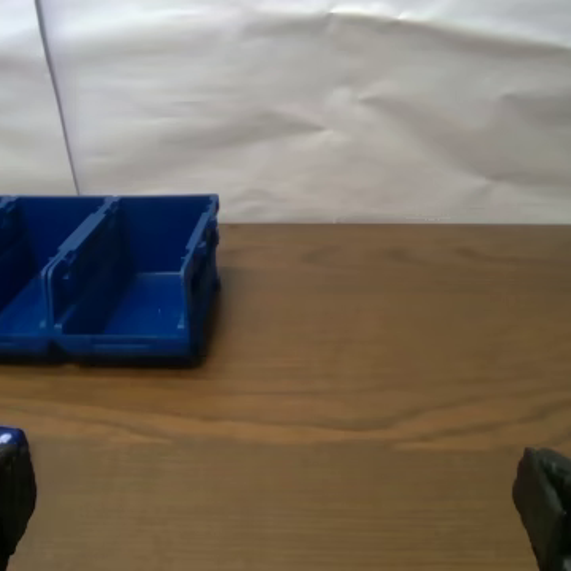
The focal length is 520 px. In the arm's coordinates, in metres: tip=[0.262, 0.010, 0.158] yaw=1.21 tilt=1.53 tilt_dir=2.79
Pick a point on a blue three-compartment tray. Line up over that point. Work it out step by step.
Blue three-compartment tray: at (45, 275)
Where the gripper would land: below the picture
Error right in the picture ≈ -0.167 m
Error up in the picture ≈ 0.234 m
Picture right, in the arm's axes = (cos(yaw), sin(yaw)) = (cos(1.21), sin(1.21)) = (0.353, 0.936)
Picture up, in the arm's axes = (-sin(yaw), cos(yaw)) = (-0.936, 0.353)
Move = error right × picture right + error up × picture up = -0.167 × (0.353, 0.936) + 0.234 × (-0.936, 0.353) = (-0.278, -0.074) m
Goal = tip + move = (0.262, 0.010) + (-0.278, -0.074) = (-0.016, -0.064) m
Distance to move = √((-0.278)² + (-0.074)²) = 0.288 m
Already lined up (within 0.02 m)? 0.288 ≥ 0.02, so no
